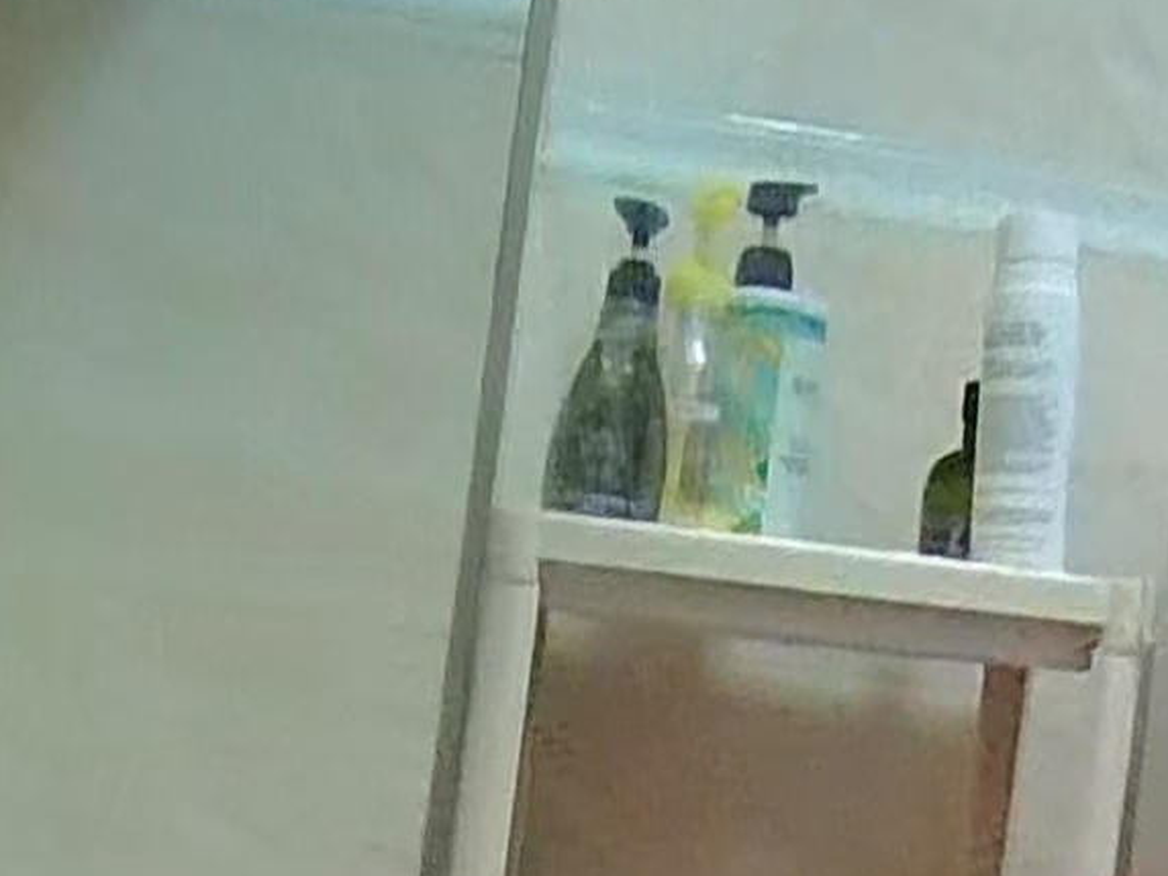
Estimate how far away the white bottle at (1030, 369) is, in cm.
83.5
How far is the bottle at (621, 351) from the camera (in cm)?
81.6
